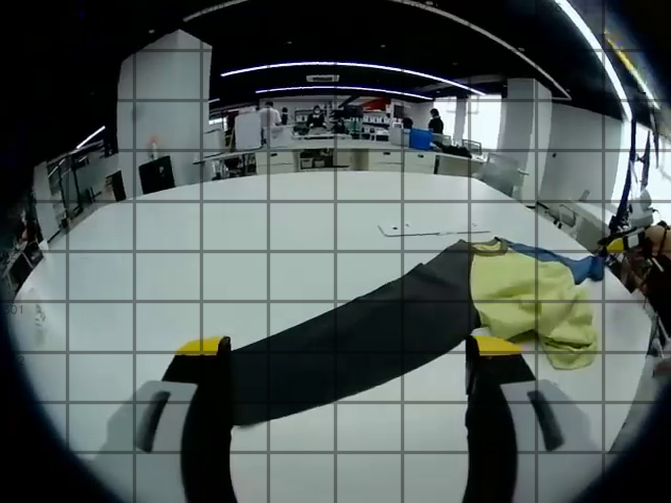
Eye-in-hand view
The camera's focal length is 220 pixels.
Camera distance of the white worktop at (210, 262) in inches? 13.2
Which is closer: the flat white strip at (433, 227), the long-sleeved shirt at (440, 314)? long-sleeved shirt
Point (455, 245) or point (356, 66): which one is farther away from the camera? point (356, 66)
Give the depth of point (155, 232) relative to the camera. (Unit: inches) 17.0
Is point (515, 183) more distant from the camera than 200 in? no
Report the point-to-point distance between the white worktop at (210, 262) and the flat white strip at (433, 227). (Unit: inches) 18.1
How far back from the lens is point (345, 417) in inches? 5.9
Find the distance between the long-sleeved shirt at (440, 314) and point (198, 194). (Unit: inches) 33.5
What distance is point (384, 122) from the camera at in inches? 202.3
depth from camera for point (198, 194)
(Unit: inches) 27.0
